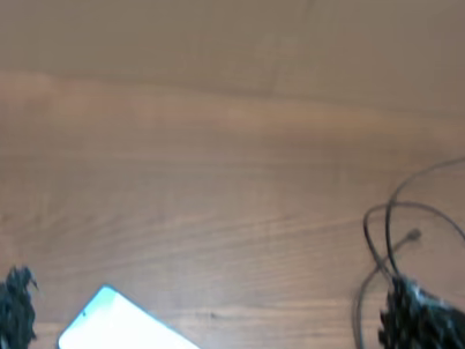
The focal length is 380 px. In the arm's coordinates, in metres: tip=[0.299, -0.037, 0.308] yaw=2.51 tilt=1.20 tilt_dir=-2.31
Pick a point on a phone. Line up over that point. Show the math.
Phone: at (115, 341)
Going straight down, the gripper lands: below the image
Gap right in the image ≈ -0.012 m
Gap up in the image ≈ 0.079 m
Image right, in the arm's axes = (cos(yaw), sin(yaw)) = (cos(2.51), sin(2.51)) = (-0.807, 0.590)
Image up, in the arm's axes = (-sin(yaw), cos(yaw)) = (-0.590, -0.807)
Move = gap right · image right + gap up · image up = -0.012 · (-0.807, 0.590) + 0.079 · (-0.590, -0.807) = (-0.037, -0.071) m
Target = tip + move = (0.299, -0.037) + (-0.037, -0.071) = (0.262, -0.108) m
Length of the move = √((-0.037)² + (-0.071)²) = 0.080 m
Lined up before the move (within 0.02 m)? 0.080 ≥ 0.02, so no
